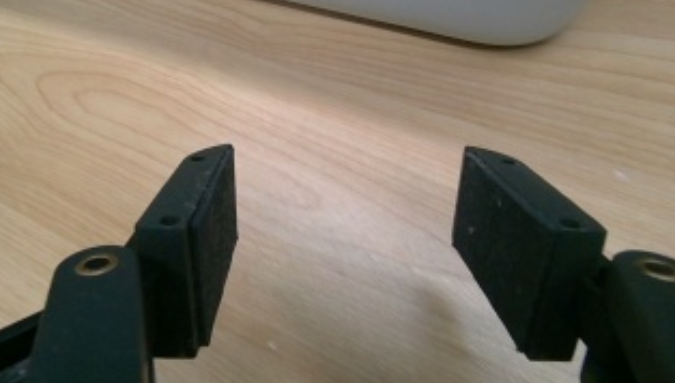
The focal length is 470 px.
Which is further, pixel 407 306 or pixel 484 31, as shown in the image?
pixel 484 31

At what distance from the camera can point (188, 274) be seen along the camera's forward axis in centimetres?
7.0

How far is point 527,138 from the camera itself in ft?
0.48

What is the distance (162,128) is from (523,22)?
125 millimetres

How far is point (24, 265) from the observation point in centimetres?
13.0

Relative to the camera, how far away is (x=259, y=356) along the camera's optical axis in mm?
115

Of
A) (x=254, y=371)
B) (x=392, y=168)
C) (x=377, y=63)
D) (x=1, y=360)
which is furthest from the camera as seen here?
(x=377, y=63)

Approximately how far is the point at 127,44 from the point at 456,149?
0.13 meters

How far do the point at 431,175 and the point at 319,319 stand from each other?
0.05 meters

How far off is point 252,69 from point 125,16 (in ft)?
0.23

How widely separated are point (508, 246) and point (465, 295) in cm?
4.2

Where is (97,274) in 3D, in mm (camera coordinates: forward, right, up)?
(63, -33, -11)

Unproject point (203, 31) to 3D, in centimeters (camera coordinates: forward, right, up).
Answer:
(18.2, -5.4, 6.5)

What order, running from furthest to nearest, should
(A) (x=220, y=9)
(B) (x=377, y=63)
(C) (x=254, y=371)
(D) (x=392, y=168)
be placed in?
(A) (x=220, y=9) > (B) (x=377, y=63) > (D) (x=392, y=168) > (C) (x=254, y=371)

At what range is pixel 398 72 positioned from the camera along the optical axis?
164 mm

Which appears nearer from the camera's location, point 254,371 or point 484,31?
point 254,371

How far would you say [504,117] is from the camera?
15.1cm

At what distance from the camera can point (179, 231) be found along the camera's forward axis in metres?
0.07

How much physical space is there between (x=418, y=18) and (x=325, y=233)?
0.09m

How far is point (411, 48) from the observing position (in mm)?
170

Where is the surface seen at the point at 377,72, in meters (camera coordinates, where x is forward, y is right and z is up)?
(0.165, 0.014, 0.042)

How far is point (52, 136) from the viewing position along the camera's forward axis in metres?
0.15

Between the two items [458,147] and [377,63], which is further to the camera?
[377,63]
